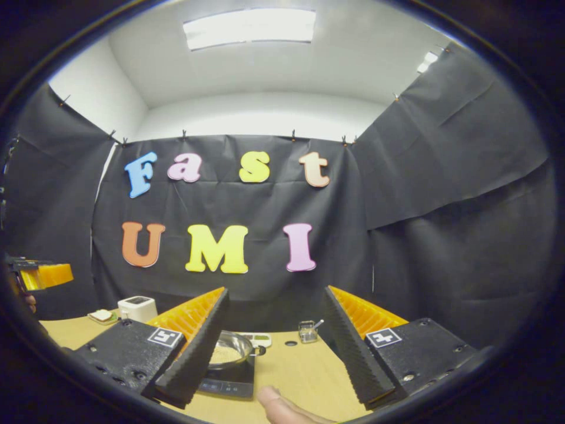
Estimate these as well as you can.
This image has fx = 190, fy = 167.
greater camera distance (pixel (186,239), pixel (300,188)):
pixel (300,188)
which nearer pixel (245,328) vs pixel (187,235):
pixel (245,328)
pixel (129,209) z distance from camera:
947mm
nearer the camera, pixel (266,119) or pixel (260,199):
pixel (260,199)
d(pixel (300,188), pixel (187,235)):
790mm
